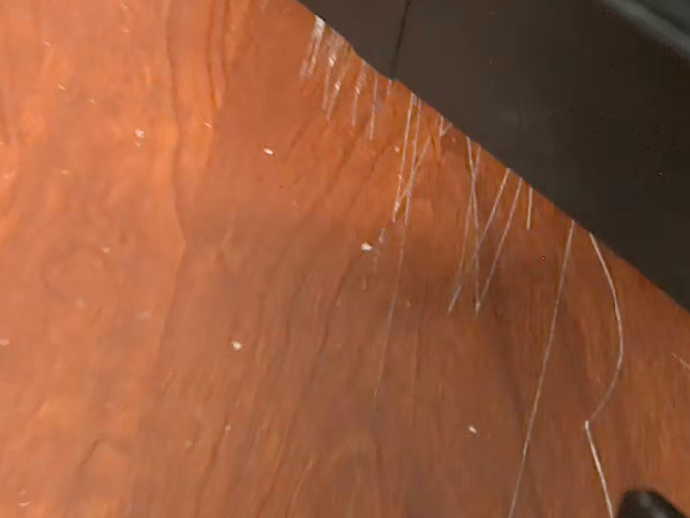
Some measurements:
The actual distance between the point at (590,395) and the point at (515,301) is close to 29 millimeters.
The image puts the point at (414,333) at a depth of 189 millimeters.
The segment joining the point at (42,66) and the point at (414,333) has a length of 149 millimeters.
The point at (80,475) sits 177 millimeters from the camera.
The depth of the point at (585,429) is 183 millimeters.
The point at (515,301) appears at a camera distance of 192 millimeters.
